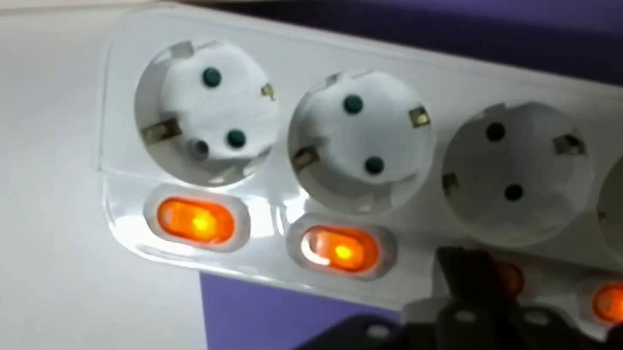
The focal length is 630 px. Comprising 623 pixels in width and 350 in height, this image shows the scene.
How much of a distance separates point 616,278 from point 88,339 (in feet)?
0.592

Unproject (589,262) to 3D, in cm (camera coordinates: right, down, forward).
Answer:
(7.6, 2.4, 16.5)

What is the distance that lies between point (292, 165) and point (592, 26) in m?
0.092

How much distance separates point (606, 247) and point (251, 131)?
102 millimetres

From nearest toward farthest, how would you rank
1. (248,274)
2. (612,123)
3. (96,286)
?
(612,123), (248,274), (96,286)

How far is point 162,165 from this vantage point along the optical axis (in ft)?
0.582

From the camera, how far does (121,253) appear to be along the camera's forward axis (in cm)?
22.0

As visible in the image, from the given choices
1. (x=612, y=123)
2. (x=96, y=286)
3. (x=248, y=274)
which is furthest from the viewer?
(x=96, y=286)

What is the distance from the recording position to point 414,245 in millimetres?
174

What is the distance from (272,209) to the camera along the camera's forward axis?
0.580 feet

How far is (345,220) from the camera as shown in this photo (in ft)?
0.569

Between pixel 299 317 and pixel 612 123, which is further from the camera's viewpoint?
pixel 299 317

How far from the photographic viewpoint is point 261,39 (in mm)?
164

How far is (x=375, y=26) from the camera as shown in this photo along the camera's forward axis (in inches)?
7.14

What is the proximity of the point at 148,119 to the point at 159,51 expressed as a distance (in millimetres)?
20

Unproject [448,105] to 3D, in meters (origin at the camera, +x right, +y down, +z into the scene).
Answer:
(0.035, -0.018, 0.162)

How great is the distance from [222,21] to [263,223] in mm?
55

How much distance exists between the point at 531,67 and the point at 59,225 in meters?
0.161

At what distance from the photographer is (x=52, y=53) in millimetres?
204

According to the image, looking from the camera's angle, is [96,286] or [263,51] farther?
[96,286]

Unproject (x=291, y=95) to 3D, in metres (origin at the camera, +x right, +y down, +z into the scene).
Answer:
(-0.005, -0.020, 0.166)

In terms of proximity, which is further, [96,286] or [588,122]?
[96,286]

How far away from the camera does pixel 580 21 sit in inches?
6.83
